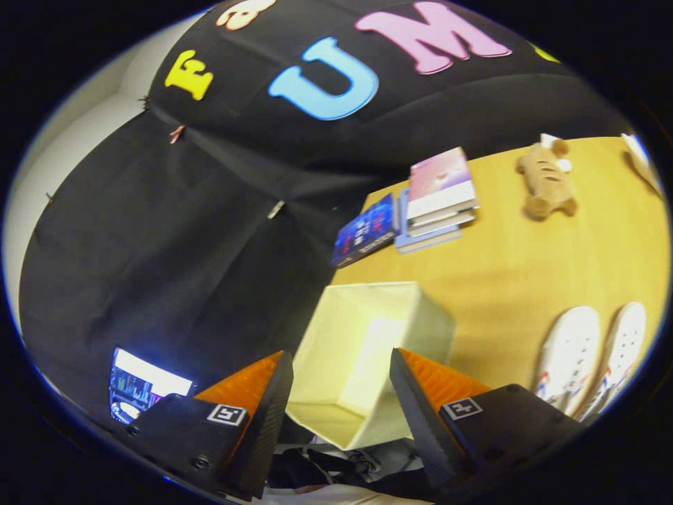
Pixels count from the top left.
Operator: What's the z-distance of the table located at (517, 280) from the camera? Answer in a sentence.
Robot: The camera sees the table located at (517, 280) at a depth of 317 millimetres.
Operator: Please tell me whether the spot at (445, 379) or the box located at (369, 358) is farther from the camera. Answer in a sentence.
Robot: From the camera's viewpoint, the farther of the spot at (445, 379) and the box located at (369, 358) is the box located at (369, 358).
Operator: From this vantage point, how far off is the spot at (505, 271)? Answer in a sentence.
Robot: The estimated depth of the spot at (505, 271) from the camera is 347 millimetres.
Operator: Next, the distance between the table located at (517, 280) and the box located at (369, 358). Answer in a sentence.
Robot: In the real scene, the table located at (517, 280) and the box located at (369, 358) are separated by 345 millimetres, point to point.
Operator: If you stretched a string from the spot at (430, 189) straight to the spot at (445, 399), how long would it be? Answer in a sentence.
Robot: The direct distance between the spot at (430, 189) and the spot at (445, 399) works out to 526 millimetres.
